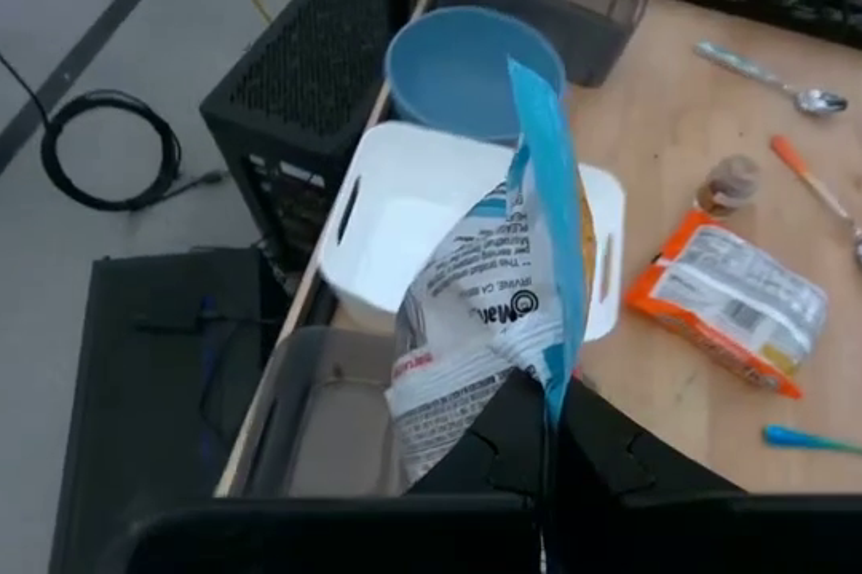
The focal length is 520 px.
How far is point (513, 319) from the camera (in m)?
0.096
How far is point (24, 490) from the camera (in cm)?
103.1
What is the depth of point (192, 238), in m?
1.312
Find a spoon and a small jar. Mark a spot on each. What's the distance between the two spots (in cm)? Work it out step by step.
Spoon: at (819, 102), depth ≈ 55.9 cm
Small jar: at (727, 190), depth ≈ 44.7 cm
Difference in the image plane ≈ 19.6 cm
Depth difference = 55.9 − 44.7 = 11.2 cm
Total distance = √(difference in the image plane² + depth difference²) = √(19.6² + 11.2²) = 22.6 cm
